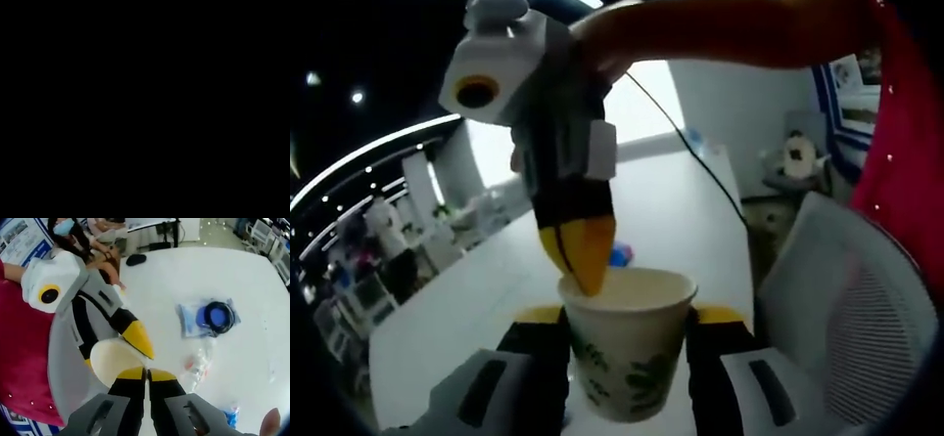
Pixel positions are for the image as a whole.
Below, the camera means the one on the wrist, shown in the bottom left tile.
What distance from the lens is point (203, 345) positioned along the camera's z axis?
29.8 centimetres

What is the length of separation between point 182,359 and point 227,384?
7.32 inches

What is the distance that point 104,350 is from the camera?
0.113 m

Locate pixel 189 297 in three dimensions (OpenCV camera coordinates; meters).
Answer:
(0.155, -0.103, 0.355)

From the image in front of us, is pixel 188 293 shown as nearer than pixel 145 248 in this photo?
Yes

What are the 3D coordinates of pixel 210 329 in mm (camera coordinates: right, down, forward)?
(195, 8, 292)

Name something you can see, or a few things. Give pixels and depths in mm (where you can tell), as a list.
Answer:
- crumpled clear wrapper [198, 364]
- black computer mouse [136, 260]: 442 mm

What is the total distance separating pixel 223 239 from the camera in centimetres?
145.5

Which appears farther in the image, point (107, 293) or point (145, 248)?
point (145, 248)

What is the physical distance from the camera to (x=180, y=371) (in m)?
0.291

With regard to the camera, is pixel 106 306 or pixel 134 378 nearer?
pixel 134 378

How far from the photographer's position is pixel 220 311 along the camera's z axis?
30.2 cm

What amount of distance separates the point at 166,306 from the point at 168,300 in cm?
2.7

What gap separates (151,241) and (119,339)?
184.4cm

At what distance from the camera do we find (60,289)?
8.8 cm

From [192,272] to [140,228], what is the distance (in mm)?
345

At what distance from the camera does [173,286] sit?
38.0 centimetres

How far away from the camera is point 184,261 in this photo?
41.3 centimetres
